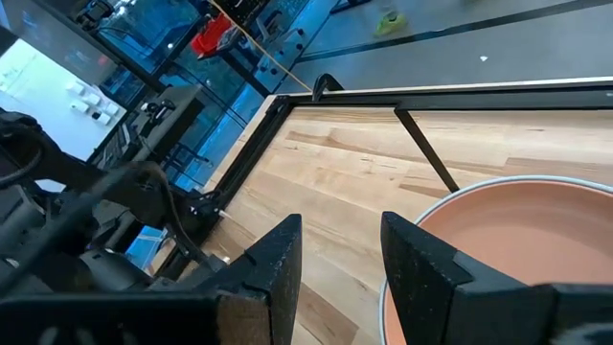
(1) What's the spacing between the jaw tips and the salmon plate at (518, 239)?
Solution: ~0.182 meters.
